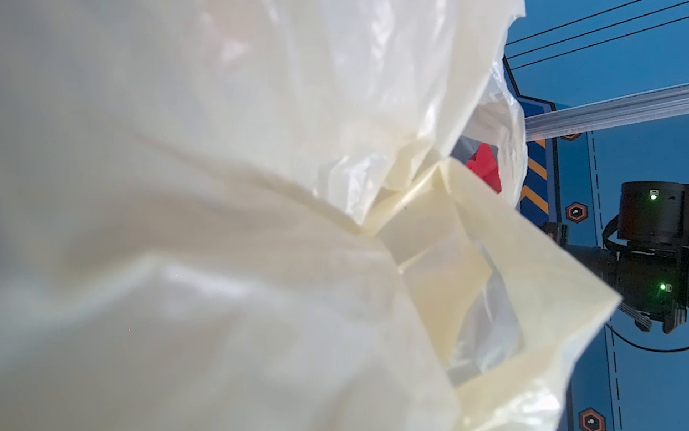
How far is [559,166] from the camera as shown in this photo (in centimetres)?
87.7

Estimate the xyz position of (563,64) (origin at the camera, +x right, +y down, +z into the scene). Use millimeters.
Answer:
(462, -297, 755)

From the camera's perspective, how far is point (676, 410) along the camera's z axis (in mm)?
630

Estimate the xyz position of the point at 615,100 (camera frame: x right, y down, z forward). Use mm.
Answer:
(618, -245, 815)

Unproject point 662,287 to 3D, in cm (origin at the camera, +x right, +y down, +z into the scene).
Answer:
(30.8, 6.5, 35.1)

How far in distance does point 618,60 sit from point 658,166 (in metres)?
0.226

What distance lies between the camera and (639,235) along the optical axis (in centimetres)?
36.4

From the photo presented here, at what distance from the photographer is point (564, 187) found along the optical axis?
2.803 feet

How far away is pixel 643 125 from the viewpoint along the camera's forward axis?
2.617ft

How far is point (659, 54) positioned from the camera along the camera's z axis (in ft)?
2.265

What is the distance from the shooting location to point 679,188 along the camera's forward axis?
35.6 centimetres

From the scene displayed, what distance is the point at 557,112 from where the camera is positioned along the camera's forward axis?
88.4 cm

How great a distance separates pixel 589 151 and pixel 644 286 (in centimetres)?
59.8

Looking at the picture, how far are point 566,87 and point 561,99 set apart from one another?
0.041 meters

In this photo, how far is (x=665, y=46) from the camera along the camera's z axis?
67.5cm
